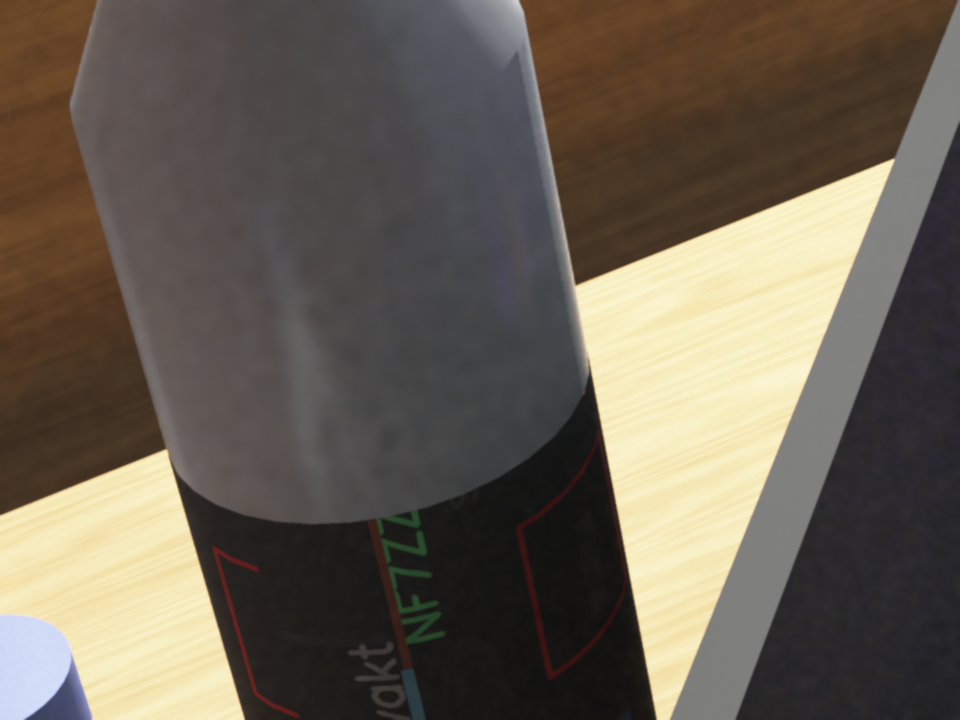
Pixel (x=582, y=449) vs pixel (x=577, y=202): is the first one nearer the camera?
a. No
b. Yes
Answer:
b. Yes
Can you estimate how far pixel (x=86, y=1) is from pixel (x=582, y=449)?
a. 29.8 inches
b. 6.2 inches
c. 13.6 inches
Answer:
c. 13.6 inches
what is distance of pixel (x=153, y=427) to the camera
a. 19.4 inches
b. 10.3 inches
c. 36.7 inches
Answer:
c. 36.7 inches
